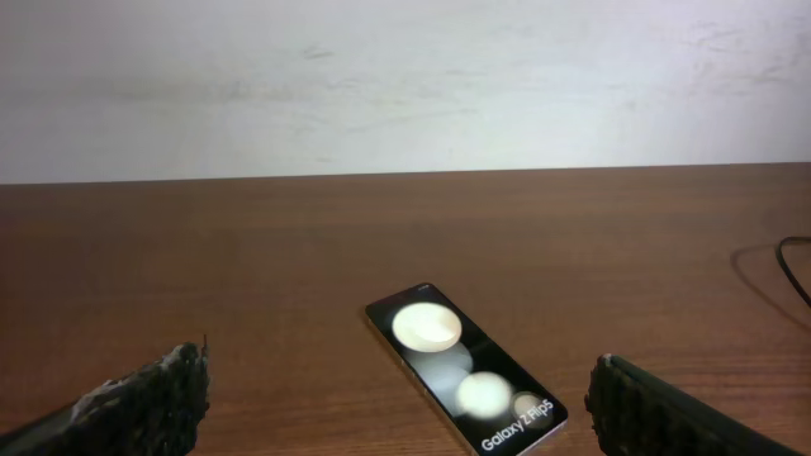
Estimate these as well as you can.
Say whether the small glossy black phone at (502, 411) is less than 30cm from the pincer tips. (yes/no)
yes
